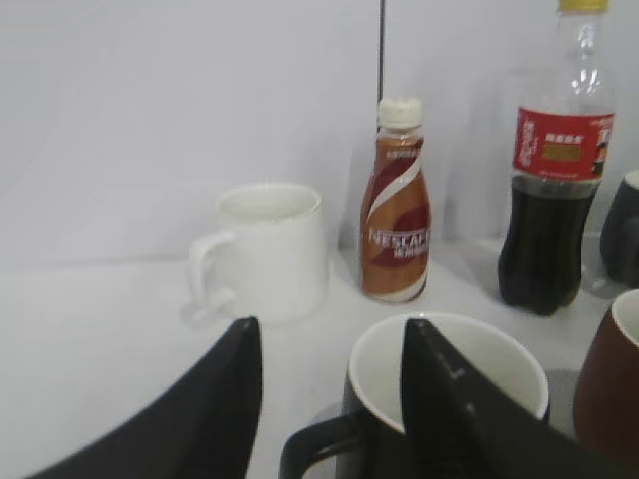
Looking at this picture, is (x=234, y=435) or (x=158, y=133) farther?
(x=158, y=133)

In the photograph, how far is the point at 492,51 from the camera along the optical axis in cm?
44.4

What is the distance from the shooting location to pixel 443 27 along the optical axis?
430 mm

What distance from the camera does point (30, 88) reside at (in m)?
0.410

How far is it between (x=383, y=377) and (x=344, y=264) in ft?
0.775

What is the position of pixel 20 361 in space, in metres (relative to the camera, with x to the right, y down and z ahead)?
(-0.205, 0.084, 0.351)

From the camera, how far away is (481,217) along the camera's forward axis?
511 mm

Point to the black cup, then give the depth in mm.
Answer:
(375, 446), 196 mm

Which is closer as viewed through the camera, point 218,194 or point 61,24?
point 61,24

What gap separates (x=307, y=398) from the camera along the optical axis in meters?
0.316

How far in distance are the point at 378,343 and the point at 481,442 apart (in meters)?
0.171

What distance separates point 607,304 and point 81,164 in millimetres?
454

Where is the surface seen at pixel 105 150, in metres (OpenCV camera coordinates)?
(-0.187, -0.078, 0.437)

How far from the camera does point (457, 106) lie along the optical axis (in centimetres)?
46.1

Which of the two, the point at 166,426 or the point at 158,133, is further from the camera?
the point at 158,133

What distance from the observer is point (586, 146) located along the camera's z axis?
1.070ft

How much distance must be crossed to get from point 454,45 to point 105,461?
446 mm

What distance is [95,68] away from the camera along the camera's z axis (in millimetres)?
409
